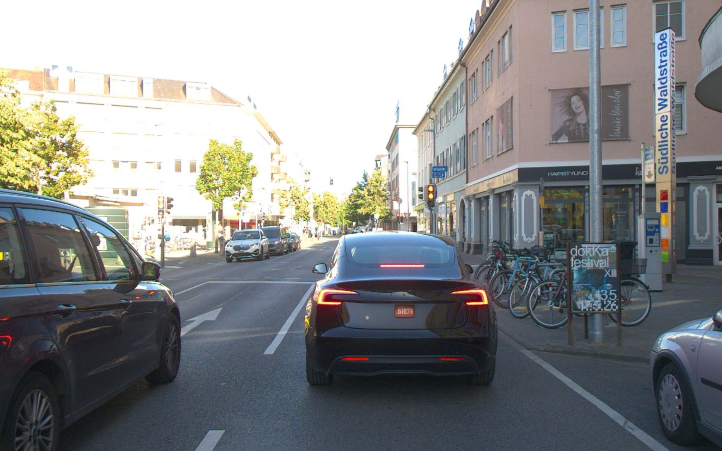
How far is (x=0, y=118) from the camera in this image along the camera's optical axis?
20.9m

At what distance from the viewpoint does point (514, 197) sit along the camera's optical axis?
2762 centimetres

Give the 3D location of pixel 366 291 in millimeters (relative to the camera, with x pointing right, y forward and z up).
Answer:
(49, 5741, -548)

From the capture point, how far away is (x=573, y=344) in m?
8.42

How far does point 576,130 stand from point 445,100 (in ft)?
74.8

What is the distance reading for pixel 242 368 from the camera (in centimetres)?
730

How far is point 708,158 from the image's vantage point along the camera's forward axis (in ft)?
81.3

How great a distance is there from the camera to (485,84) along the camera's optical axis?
113 feet

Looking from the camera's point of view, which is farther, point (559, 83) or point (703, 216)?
point (559, 83)

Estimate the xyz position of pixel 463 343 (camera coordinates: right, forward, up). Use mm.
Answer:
(893, 5745, -976)

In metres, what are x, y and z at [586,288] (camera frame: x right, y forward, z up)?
(2.92, 8.50, -0.79)

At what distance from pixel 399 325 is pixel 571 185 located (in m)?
22.7

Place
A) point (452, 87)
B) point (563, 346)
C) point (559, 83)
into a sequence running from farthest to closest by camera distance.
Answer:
point (452, 87), point (559, 83), point (563, 346)

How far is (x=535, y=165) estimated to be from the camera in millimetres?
26974

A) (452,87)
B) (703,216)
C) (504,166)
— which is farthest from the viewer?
(452,87)

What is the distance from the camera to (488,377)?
20.8ft

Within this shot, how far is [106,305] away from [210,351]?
3681 millimetres

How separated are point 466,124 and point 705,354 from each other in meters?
35.9

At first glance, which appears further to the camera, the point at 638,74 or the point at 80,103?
the point at 80,103

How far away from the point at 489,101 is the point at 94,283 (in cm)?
3024

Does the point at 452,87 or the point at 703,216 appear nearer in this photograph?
the point at 703,216

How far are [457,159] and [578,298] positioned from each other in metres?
34.6

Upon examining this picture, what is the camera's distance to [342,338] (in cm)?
592
